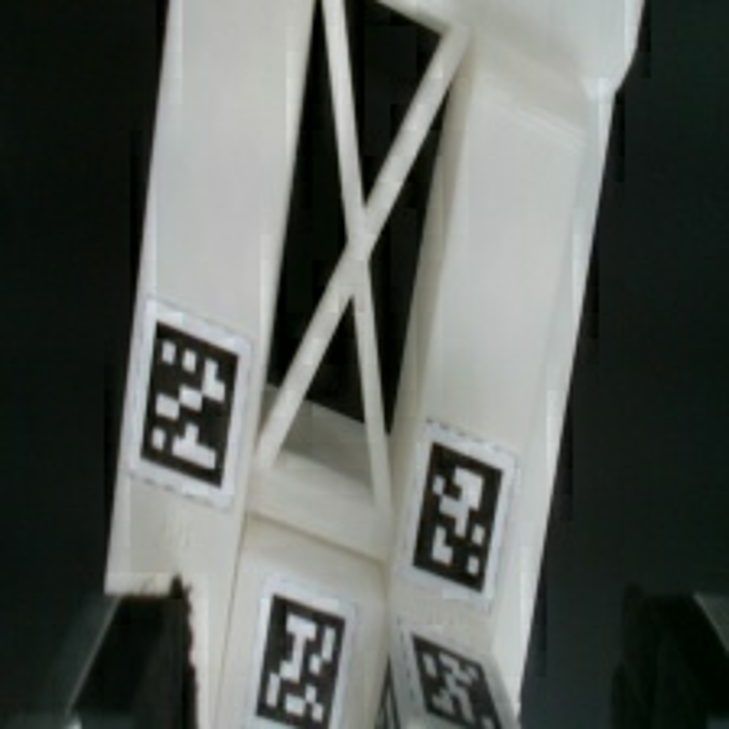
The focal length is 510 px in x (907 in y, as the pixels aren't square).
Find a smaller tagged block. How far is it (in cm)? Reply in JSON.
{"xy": [190, 385], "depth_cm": 12.4}
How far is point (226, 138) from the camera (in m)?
0.118
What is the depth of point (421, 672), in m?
0.122
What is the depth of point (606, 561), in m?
0.246
